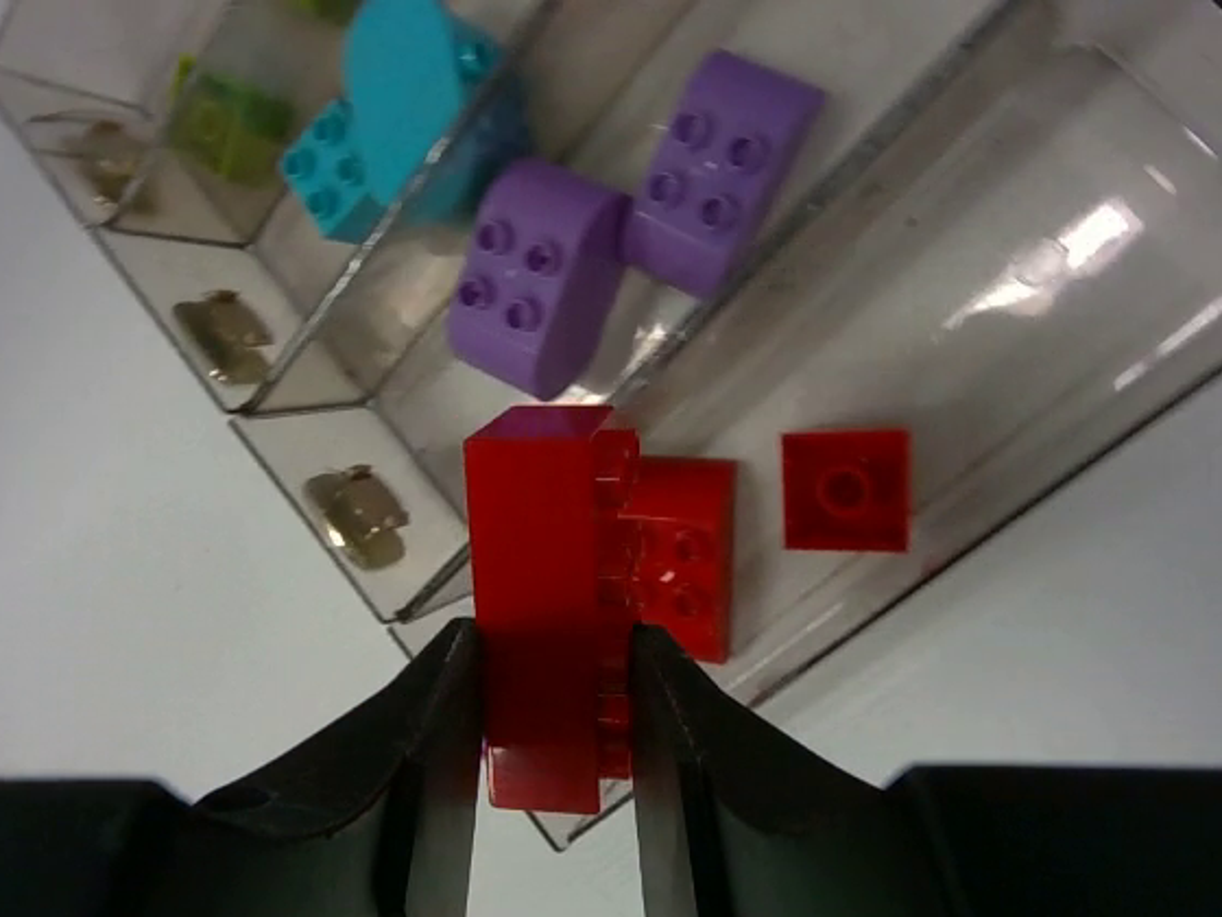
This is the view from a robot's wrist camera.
Query: With the camera turning rightward, would whatever is at the centre of the current view leave the shot later or earlier than the red lego at (847, 479)?
Result: Earlier.
Query: Want the red lego at (847, 479) farther from the image centre? Push it from which side, right or left?
Result: Left.
Query: If someone viewed this photo upside down, would the purple brick at (745, 114) look higher than the red lego at (847, 479) to them?
Result: No.
